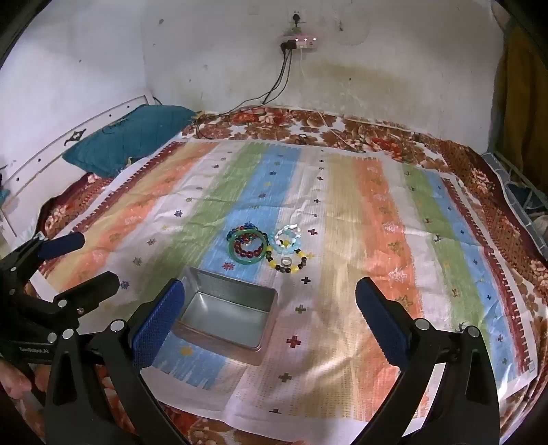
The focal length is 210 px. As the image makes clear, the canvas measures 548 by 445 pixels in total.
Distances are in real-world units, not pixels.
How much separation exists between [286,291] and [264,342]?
11.5 cm

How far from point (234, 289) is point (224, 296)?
0.036 meters

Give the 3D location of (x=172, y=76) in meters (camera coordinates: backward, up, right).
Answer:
(-0.946, 0.905, -0.619)

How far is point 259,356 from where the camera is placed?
0.219 metres

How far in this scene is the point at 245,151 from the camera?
744 millimetres

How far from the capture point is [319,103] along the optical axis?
2.984 feet

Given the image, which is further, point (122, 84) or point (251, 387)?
point (122, 84)

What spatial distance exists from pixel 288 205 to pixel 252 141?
0.447 metres

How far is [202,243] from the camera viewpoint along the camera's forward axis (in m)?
0.421

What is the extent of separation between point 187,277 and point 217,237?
0.153 m

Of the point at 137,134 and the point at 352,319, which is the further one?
the point at 137,134

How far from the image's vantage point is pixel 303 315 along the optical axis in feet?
0.994

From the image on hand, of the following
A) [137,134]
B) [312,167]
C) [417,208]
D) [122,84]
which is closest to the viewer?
[417,208]

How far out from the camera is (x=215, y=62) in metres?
0.865

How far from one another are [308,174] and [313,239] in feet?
0.893

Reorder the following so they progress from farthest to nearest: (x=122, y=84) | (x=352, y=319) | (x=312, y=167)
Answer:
(x=122, y=84), (x=312, y=167), (x=352, y=319)

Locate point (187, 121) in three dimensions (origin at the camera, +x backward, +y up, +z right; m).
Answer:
(-0.963, 0.551, -0.461)

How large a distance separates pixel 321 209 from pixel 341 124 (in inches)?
23.64

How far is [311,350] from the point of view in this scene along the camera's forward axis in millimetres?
257

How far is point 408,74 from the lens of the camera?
66.6 centimetres

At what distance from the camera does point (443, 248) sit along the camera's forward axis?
1.302 ft

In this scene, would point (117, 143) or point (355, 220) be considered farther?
point (117, 143)

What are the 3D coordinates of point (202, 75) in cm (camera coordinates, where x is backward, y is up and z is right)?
(-92.4, 83.9, -40.0)
